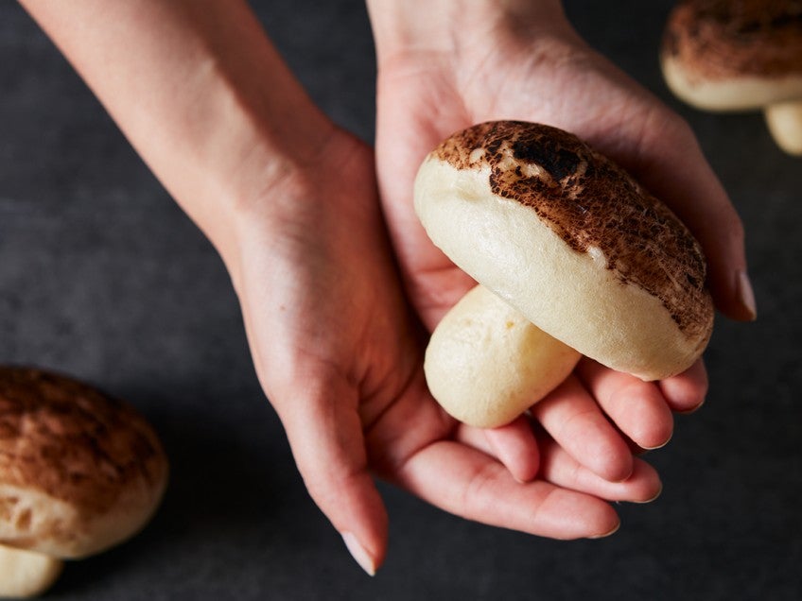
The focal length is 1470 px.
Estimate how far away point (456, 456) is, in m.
0.486
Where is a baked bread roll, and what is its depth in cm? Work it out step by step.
Pixel: (553, 268)
Edges: (431, 152), (667, 376)
Apparent span = √((667 - 431)² + (376 - 152)²) = 325 px
Physical span ≈ 9.3 cm
Depth = focal length · physical span / apparent span = 1470 · 9.3 / 325 = 42.1 cm
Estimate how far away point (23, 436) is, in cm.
54.5
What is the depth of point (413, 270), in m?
0.517
